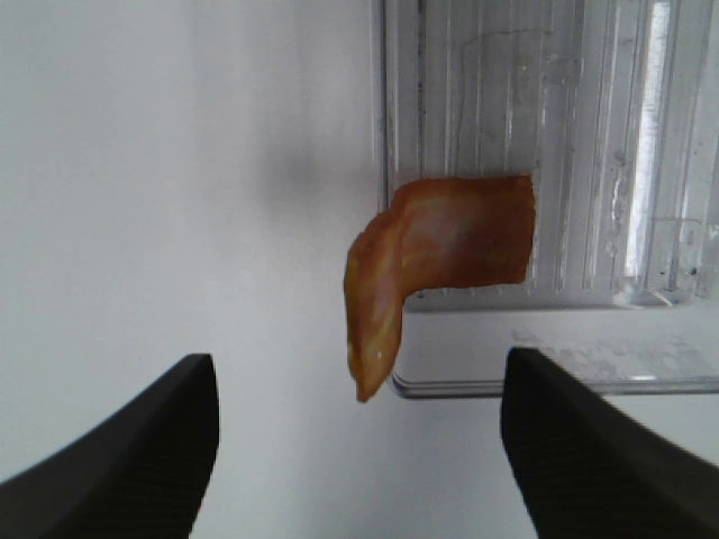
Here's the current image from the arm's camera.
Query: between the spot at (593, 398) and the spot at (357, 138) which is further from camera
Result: the spot at (357, 138)
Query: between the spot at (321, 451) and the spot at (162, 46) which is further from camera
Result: the spot at (321, 451)
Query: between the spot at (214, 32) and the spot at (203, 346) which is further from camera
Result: the spot at (203, 346)
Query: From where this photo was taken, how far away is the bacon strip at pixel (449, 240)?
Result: 211 millimetres
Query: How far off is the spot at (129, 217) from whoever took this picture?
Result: 215 millimetres
